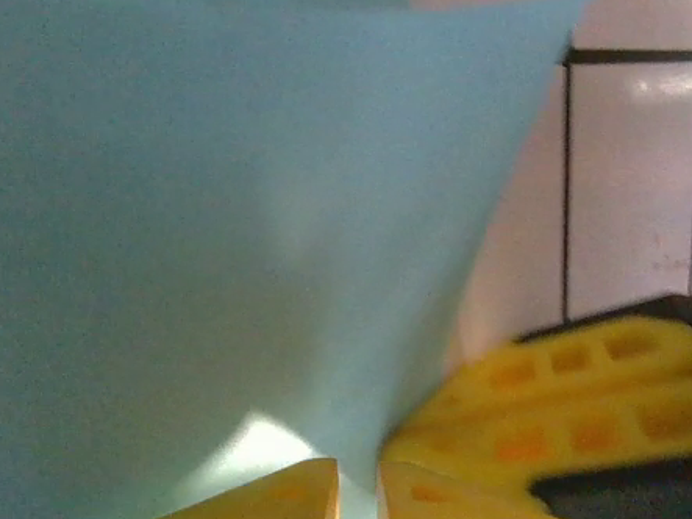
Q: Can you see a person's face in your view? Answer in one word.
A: No
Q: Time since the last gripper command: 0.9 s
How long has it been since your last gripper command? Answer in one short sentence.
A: It has been 0.9 s since my last gripper command.
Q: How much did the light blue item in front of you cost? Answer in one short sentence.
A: I can't tell its price from a photo.
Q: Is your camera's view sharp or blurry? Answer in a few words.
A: Blurry and grainy.
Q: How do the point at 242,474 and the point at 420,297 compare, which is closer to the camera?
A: The point at 242,474
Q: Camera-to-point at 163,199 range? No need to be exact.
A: 84 mm
